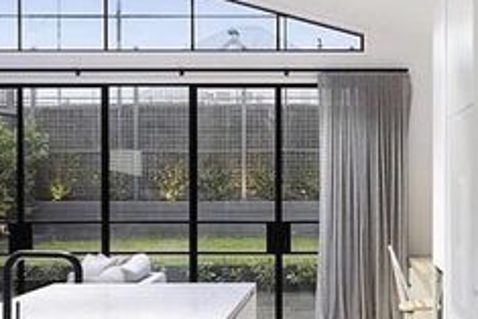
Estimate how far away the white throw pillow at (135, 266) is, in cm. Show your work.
Edges: (121, 268), (152, 268)
Real span ≈ 25.4 cm
Apparent span = 152 - 121 = 31 px
Focal length ≈ 830 px
Distance from the camera = focal length × real span / apparent span = 830 × 25.4 / 31 = 680.1 cm
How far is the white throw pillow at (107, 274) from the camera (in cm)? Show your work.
Edges: (89, 281), (125, 281)
Real span ≈ 28.6 cm
Apparent span = 125 - 89 = 36 px
Distance from the camera = focal length × real span / apparent span = 830 × 28.6 / 36 = 659.4 cm
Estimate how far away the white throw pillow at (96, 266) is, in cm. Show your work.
Edges: (81, 263), (110, 263)
Real span ≈ 24.6 cm
Apparent span = 110 - 81 = 29 px
Distance from the camera = focal length × real span / apparent span = 830 × 24.6 / 29 = 704.1 cm
